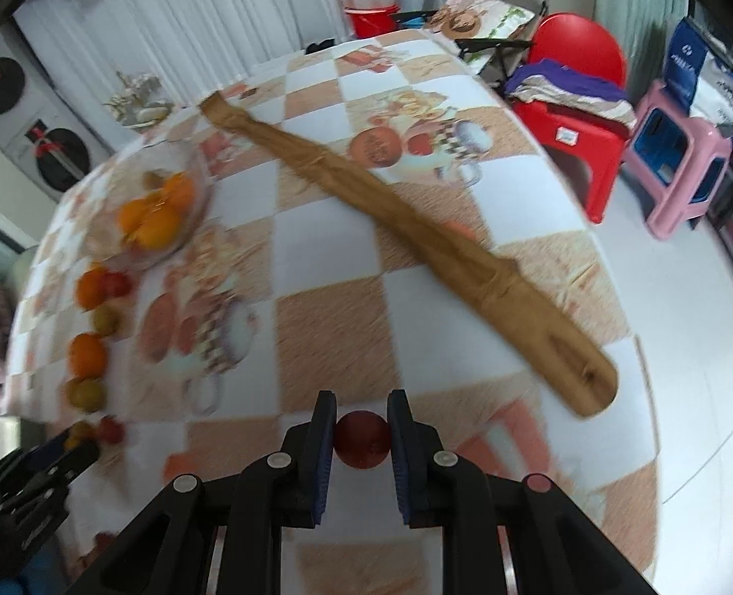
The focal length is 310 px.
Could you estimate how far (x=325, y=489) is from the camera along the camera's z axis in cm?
7.4

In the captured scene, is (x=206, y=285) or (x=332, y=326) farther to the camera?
(x=206, y=285)

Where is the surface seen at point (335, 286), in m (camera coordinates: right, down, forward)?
(-0.017, -0.006, 0.169)

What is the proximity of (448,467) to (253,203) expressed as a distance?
21.2 cm

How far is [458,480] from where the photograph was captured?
63 millimetres

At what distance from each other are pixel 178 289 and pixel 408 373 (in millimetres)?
169

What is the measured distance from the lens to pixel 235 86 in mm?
347

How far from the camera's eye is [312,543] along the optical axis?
0.368ft

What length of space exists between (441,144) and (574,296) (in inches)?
5.34

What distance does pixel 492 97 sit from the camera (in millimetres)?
215

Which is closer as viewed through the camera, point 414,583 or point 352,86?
point 414,583

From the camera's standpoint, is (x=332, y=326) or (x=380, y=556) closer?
(x=380, y=556)

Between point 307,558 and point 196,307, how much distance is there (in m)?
0.164

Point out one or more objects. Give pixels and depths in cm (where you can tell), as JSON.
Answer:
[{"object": "bench", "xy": [678, 158]}, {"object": "small round fruit", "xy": [361, 444], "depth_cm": 9.8}, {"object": "long wooden board", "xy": [418, 240], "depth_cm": 15.7}]

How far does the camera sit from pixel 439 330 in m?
0.147

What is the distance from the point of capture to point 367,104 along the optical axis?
0.805ft

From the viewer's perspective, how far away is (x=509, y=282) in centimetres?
13.7

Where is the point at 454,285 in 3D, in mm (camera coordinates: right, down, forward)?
(42, -6, 145)
